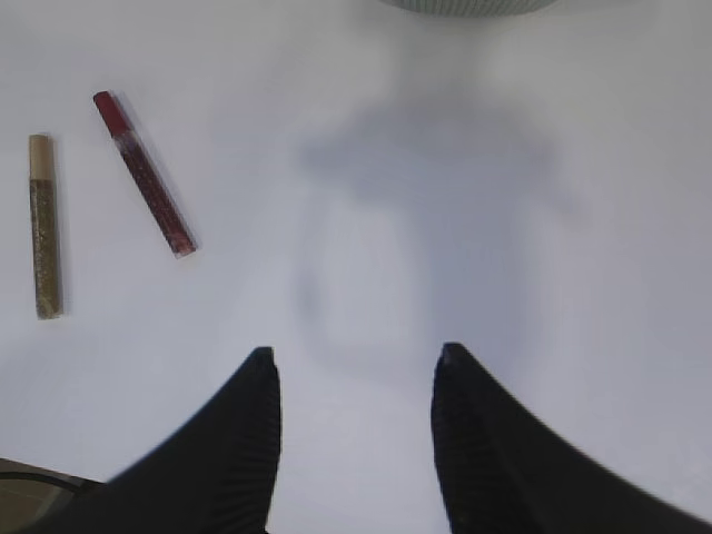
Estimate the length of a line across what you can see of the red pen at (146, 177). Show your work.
Physical span ≈ 13.0 cm
Endpoints: (101, 92), (188, 254)
Apparent span = √((188 - 101)² + (254 - 92)²) = 184 px
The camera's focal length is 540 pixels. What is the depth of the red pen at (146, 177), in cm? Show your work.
Distance = focal length × physical span / apparent span = 540 × 13.0 / 184 = 38.2 cm
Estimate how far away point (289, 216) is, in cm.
38.5
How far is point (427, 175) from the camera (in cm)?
38.2
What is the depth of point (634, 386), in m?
0.37
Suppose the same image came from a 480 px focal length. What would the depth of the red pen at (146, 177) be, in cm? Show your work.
Distance = focal length × physical span / apparent span = 480 × 13.0 / 184 = 33.9 cm
